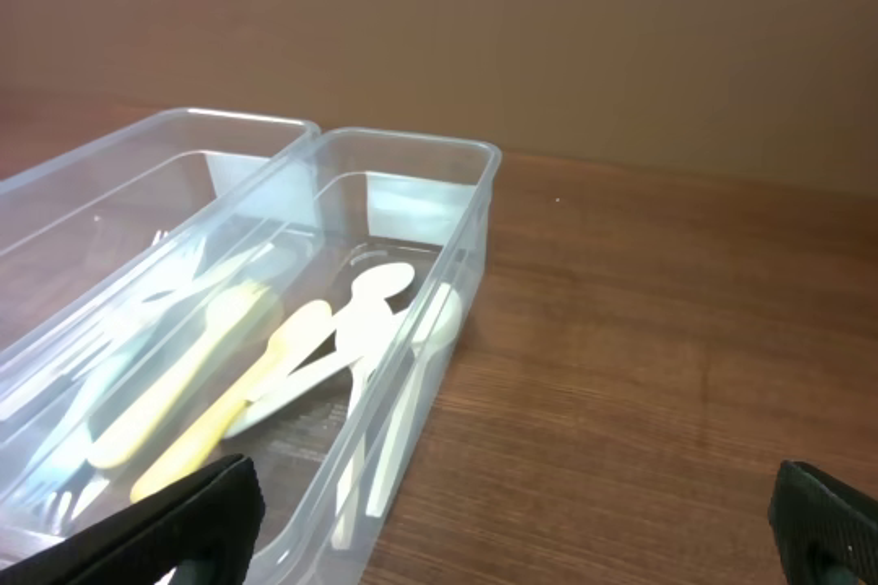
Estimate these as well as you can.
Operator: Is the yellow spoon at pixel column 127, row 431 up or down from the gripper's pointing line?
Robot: Go down.
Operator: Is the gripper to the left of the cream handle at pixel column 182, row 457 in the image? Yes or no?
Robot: no
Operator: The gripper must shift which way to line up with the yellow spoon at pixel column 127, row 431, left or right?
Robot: Left, that's it.
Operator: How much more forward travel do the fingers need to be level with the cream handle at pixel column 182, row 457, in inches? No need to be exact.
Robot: 5 inches from the fingertips.
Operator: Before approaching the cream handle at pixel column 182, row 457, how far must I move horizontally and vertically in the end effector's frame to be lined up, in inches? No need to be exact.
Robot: It's 6 inches to the left and 4 inches down.
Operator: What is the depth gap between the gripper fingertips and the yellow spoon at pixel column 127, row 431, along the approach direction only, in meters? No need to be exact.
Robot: Approximately 0.15 meters.
